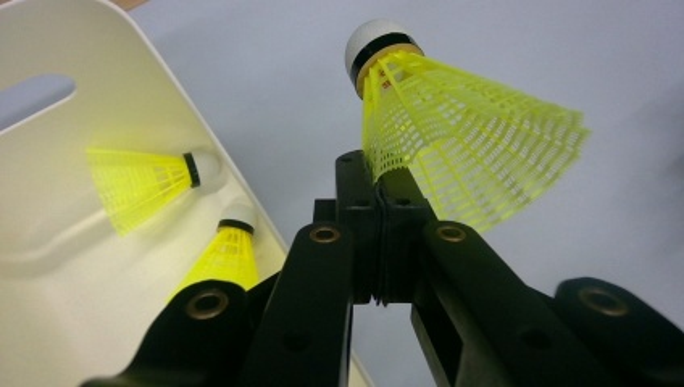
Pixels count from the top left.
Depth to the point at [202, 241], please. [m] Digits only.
0.270
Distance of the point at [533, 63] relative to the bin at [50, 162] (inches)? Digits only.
15.7
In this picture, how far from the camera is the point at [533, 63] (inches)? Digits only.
12.9
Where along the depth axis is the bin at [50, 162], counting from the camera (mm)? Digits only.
229
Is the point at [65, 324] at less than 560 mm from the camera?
Yes
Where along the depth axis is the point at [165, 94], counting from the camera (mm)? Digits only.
227
